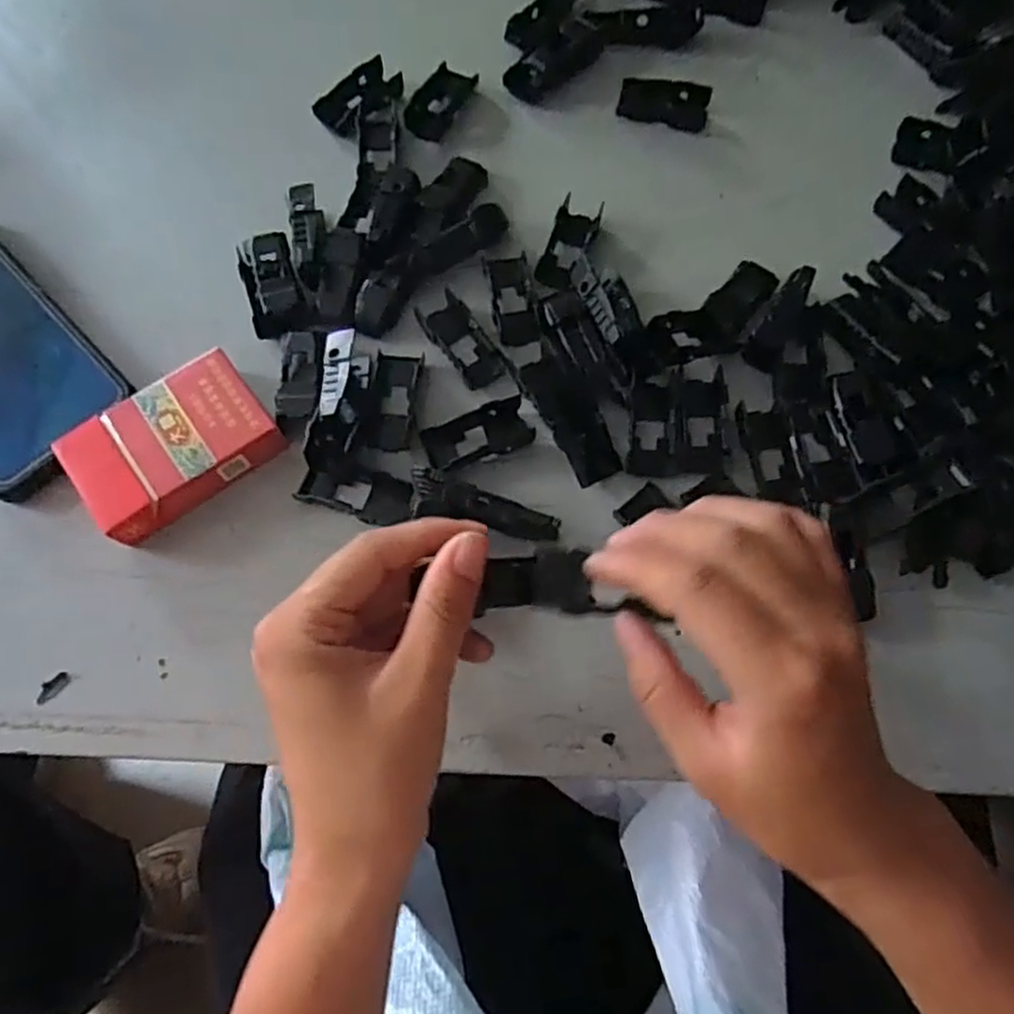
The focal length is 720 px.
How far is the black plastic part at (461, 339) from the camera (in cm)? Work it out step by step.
Endpoints: (418, 308), (480, 389)
Physical size ≈ 5.3 cm
Size in pixels = √((480 − 418)² + (389 − 308)²) = 102 px
Distance from the camera = focal length × physical size / size in pixels = 720 × 5.3 / 102 = 37.4 cm
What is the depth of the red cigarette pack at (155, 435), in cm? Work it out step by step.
Endpoints: (83, 503), (255, 394)
Physical size ≈ 9.6 cm
Size in pixels = √((255 − 83)² + (503 − 394)²) = 204 px
Distance from the camera = focal length × physical size / size in pixels = 720 × 9.6 / 204 = 33.9 cm
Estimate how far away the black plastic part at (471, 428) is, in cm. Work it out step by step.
Endpoints: (427, 460), (525, 421)
Physical size ≈ 5.2 cm
Size in pixels = √((525 − 427)² + (460 − 421)²) = 105 px
Distance from the camera = focal length × physical size / size in pixels = 720 × 5.2 / 105 = 35.7 cm
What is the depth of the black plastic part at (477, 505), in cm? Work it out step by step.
Endpoints: (414, 491), (561, 523)
Physical size ≈ 7.0 cm
Size in pixels = √((561 − 414)² + (523 − 491)²) = 150 px
Distance from the camera = focal length × physical size / size in pixels = 720 × 7.0 / 150 = 33.6 cm
